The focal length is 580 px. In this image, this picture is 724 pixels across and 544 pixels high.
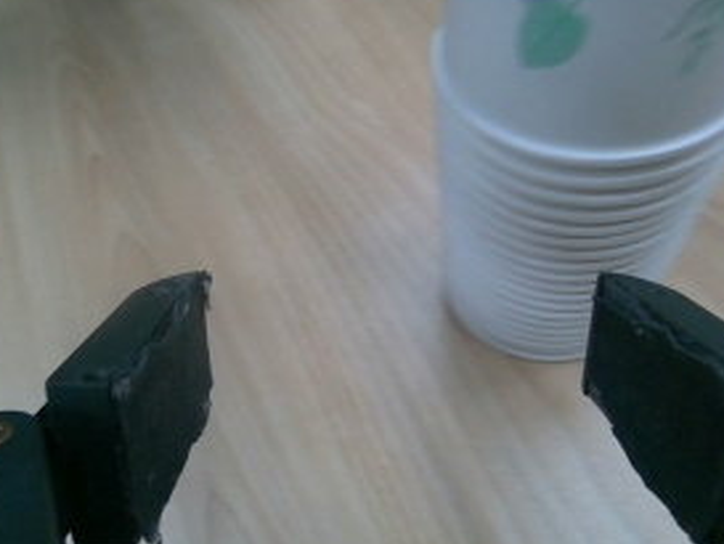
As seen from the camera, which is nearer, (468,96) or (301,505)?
(468,96)

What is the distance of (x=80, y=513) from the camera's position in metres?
0.069

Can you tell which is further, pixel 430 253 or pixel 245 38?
pixel 245 38

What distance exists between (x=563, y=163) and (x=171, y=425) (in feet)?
0.302

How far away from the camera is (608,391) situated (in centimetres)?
9.3

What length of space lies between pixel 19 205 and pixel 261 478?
0.191 meters

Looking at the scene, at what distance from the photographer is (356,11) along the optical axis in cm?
31.9

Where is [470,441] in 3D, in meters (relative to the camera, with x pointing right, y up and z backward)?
(0.035, -0.055, -0.188)

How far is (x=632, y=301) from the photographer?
88 mm

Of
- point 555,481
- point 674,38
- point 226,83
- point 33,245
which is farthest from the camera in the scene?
point 226,83

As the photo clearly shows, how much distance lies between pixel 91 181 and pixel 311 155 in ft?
0.365

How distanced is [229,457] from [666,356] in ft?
0.517

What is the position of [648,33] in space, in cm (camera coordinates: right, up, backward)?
(4.8, 4.0, -9.8)

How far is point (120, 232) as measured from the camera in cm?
26.1

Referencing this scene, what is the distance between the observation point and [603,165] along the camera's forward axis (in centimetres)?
12.1

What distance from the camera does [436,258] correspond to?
8.95 inches

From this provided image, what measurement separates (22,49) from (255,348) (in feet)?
0.900

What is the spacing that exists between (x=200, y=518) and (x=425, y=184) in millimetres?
156

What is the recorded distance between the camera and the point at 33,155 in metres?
0.299

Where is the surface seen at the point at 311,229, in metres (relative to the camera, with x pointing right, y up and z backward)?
(-0.022, 0.018, -0.245)

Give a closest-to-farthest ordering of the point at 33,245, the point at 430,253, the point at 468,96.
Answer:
1. the point at 468,96
2. the point at 430,253
3. the point at 33,245

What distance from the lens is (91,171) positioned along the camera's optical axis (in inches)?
11.24

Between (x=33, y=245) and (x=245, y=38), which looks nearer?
(x=33, y=245)
